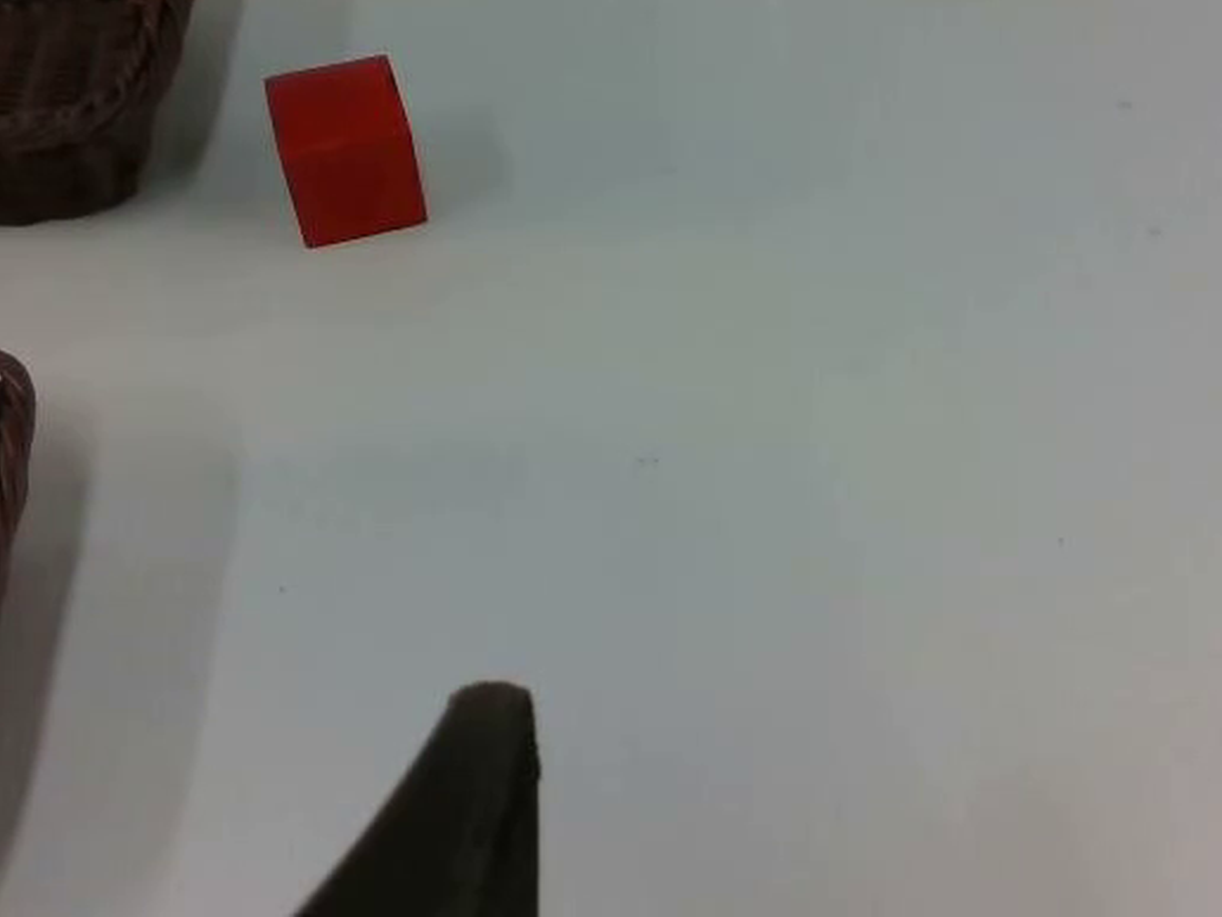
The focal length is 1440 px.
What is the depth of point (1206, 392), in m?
0.497
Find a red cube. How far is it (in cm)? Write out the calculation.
Location: (342, 150)
Endpoints: (326, 67), (366, 236)
Size in pixels = √((366 − 326)² + (236 − 67)²) = 174 px
Real size ≈ 6.6 cm
Distance from the camera = focal length × real size / size in pixels = 1440 × 6.6 / 174 = 54.6 cm
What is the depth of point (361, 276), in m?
0.557
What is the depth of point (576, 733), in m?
0.426
